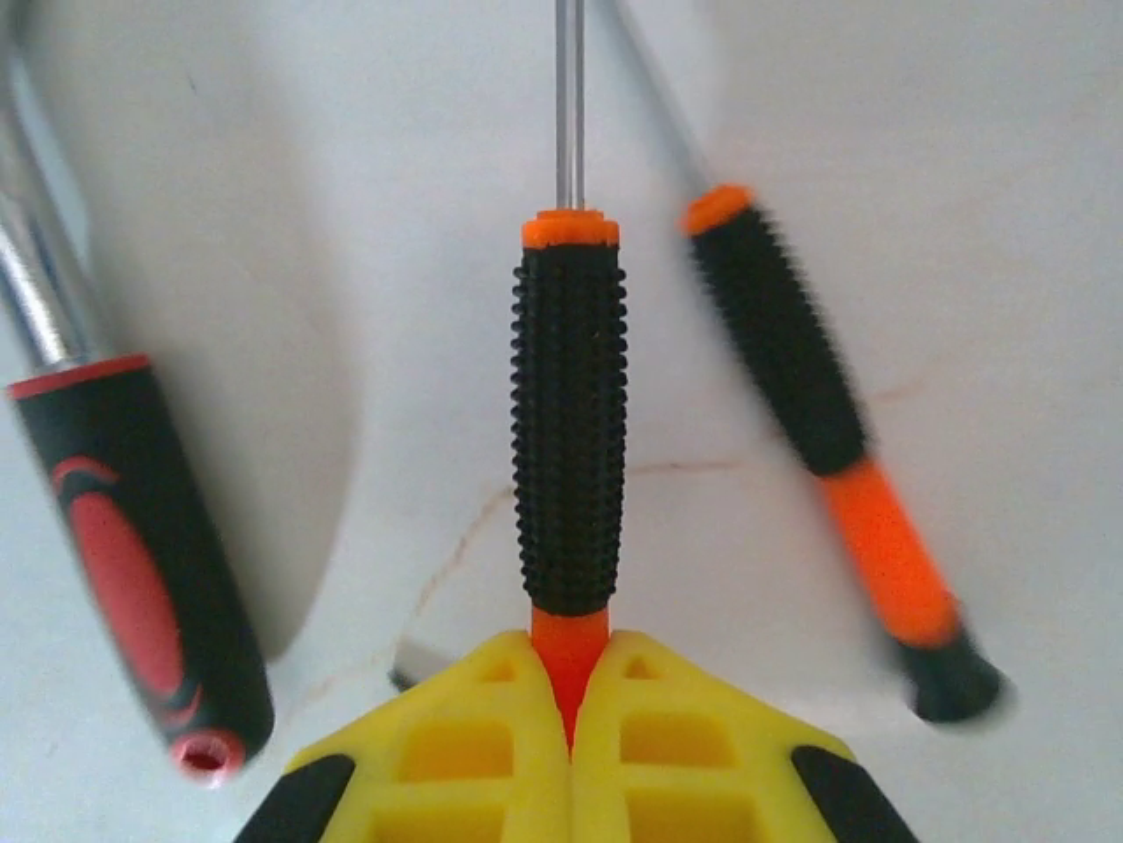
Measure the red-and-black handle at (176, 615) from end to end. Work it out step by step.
Real size ≈ 6.5 cm
Endpoints: (74, 365), (239, 768)
Size in pixels = √((239 − 74)² + (768 − 365)²) = 435 px
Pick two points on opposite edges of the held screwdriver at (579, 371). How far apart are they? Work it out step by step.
Real size ≈ 1.3 cm
Endpoints: (515, 371), (625, 371)
Size in pixels = 625 − 515 = 110 px
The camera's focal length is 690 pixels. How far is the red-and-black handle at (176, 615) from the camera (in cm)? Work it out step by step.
Depth = focal length × real size / size in pixels = 690 × 6.5 / 435 = 10.3 cm
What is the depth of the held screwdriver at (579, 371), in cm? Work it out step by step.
Depth = focal length × real size / size in pixels = 690 × 1.3 / 110 = 8.2 cm
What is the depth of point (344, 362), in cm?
10.8
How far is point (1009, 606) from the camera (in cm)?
12.2
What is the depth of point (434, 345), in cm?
10.8
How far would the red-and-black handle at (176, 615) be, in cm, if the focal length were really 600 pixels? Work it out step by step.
Depth = focal length × real size / size in pixels = 600 × 6.5 / 435 = 9.0 cm
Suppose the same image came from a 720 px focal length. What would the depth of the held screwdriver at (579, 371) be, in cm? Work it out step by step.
Depth = focal length × real size / size in pixels = 720 × 1.3 / 110 = 8.5 cm
